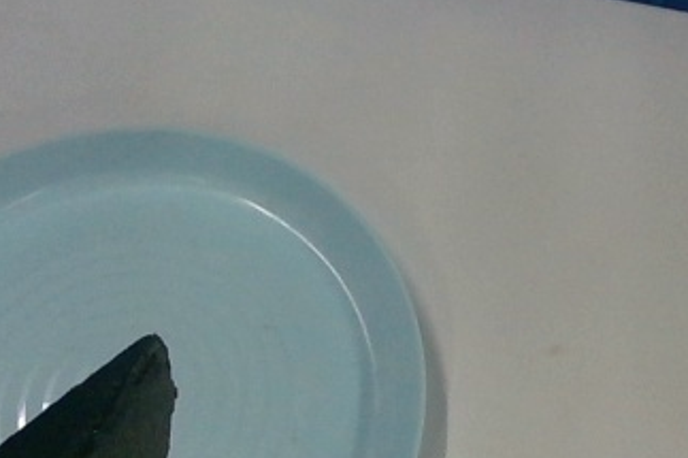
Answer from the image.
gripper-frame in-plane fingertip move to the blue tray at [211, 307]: 88 millimetres left; 109 millimetres down.
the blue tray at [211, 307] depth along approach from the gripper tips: 144 millimetres.
